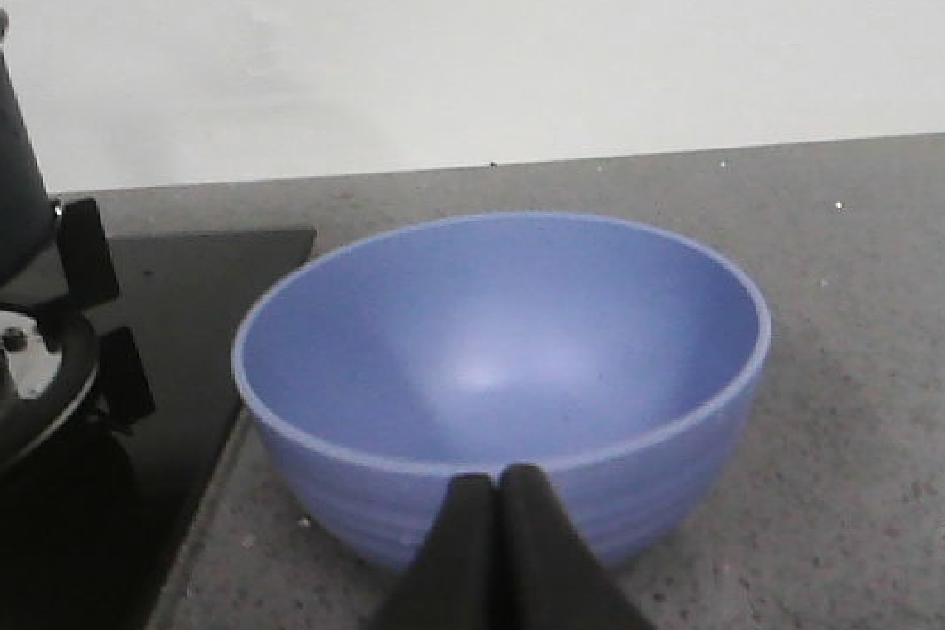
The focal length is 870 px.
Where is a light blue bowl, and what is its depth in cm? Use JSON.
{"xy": [589, 349], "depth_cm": 31.3}
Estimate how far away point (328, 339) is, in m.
0.287
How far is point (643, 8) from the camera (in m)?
0.547
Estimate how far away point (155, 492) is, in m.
0.294
